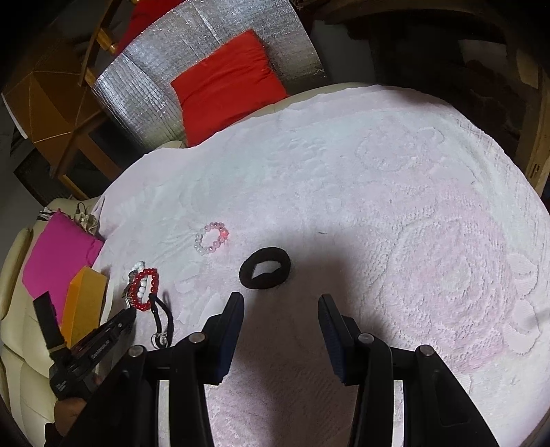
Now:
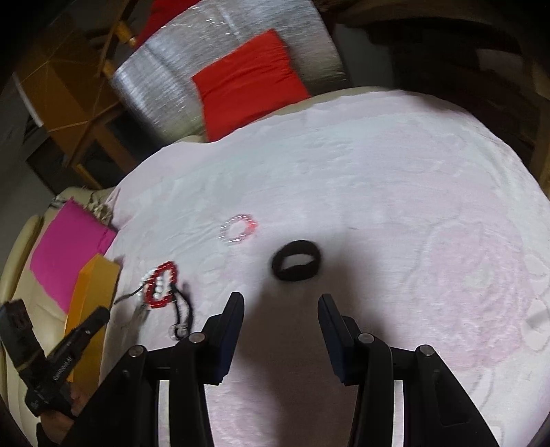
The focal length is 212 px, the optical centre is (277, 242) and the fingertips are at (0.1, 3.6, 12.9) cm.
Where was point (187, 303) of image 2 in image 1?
[167, 313]
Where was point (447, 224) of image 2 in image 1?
[420, 224]
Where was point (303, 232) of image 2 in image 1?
[273, 238]
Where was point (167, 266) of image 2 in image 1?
[150, 273]
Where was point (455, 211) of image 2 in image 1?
[430, 210]
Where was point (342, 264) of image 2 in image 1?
[311, 270]
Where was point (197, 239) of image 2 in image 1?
[176, 248]
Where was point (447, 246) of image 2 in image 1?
[420, 248]
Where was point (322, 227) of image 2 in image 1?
[292, 232]
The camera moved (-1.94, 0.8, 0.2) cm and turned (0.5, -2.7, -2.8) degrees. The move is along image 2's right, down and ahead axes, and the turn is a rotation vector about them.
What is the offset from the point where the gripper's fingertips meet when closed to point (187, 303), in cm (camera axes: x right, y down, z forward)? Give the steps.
Match in image 1: (167, 313)
Lens distortion: too large to triangulate
Depth ≈ 21.0 cm
Right of the camera ≈ -9.9 cm
Down from the camera ≈ 6.8 cm
From the fingertips = (right, down, depth) - fingertips = (-9.9, 6.8, 21.0) - (0.1, 3.6, 12.9) = (-10.0, 3.2, 8.1) cm
Is that point where the fingertips would close? no
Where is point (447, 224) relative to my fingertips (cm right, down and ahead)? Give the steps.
Match in image 1: (420, 224)
Lens distortion: too large to triangulate
Depth ≈ 13.8 cm
Right of the camera ≈ 14.5 cm
Down from the camera ≈ -1.5 cm
From the fingertips = (right, down, depth) - fingertips = (14.5, -1.5, 13.8) - (0.1, 3.6, 12.9) = (14.4, -5.1, 0.9) cm
Is that point where the fingertips would close? no
